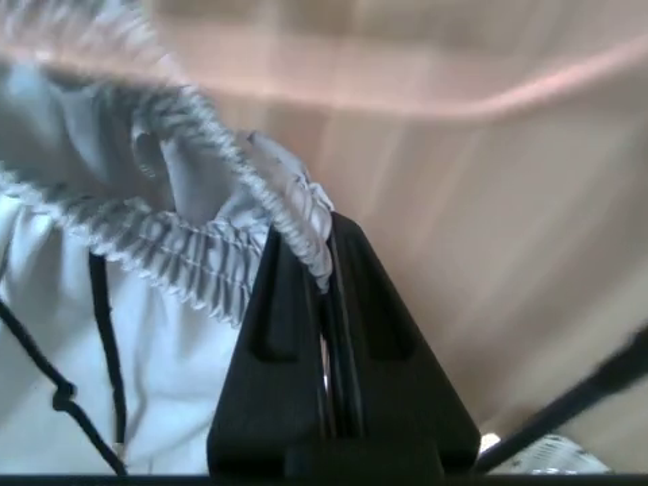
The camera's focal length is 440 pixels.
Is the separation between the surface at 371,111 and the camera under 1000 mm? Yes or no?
yes

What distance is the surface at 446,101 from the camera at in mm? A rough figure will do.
529

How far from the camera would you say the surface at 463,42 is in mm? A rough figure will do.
478

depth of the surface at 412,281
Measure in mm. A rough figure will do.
770

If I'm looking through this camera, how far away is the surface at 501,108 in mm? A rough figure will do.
523

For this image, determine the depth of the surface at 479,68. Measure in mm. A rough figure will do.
494

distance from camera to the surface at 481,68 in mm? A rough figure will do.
494

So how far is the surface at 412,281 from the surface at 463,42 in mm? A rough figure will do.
404

